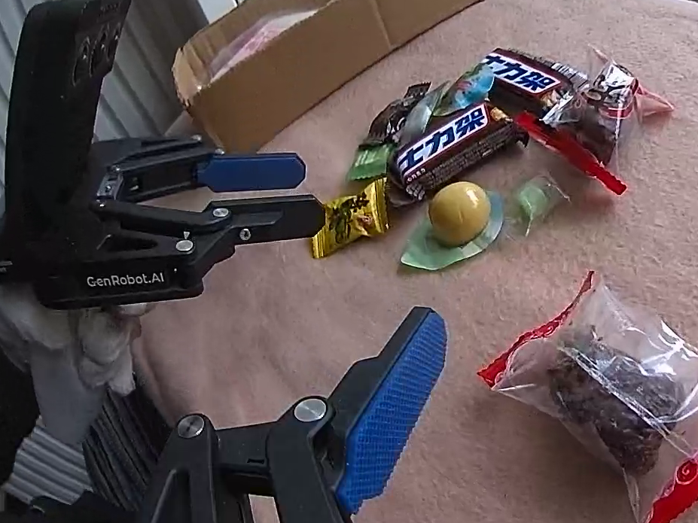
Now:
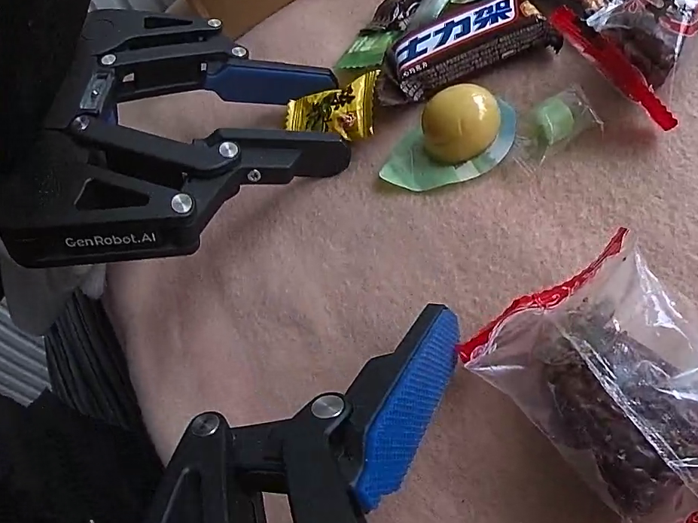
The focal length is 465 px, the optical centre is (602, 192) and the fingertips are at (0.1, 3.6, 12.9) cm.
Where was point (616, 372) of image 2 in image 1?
[598, 365]
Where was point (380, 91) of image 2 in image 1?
[389, 195]
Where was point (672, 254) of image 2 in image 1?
[637, 287]
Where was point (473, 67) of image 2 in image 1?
[461, 167]
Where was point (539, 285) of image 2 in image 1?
[538, 324]
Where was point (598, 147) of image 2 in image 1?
[569, 217]
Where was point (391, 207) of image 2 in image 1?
[415, 284]
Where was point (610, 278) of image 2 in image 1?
[586, 306]
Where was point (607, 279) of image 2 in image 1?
[584, 308]
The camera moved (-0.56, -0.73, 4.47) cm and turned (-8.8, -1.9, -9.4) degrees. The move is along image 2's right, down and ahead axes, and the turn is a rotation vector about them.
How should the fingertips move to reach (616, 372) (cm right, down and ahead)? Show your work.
In image 1: (598, 365)
Lens distortion: small
Without the rotation = (598, 365) rotated by (8.8, 1.9, 9.4) degrees = (592, 286)
Shift in y = 286 - 372 = -86 px
Pixels from centre = 286 - 192 = 94 px
Depth = (focal length × move down - pixels from centre × move ahead) / shift = (465 × (-0.73) - 94 × 4.47) / (-86) = (-339.45 - 420.18) / (-86) = -759.63 / (-86) = 8.8 cm
Right of the camera ≈ 0.3 cm
Down from the camera ≈ 3.6 cm
Offset = (right, down, depth) - fingertips = (0.3, 3.6, 8.8) - (0.1, 3.6, 12.9) = (0.2, 0.0, -4.1) cm
Is that point where the fingertips would close? maybe
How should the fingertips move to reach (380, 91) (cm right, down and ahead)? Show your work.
In image 1: (389, 195)
Lens distortion: too large to triangulate
Depth by eye ≈ 16.1 cm
Right of the camera ≈ -8.5 cm
Down from the camera ≈ -3.9 cm
Offset = (right, down, depth) - fingertips = (-8.5, -3.9, 16.1) - (0.1, 3.6, 12.9) = (-8.6, -7.5, 3.2) cm
Is that point where the fingertips would close? no
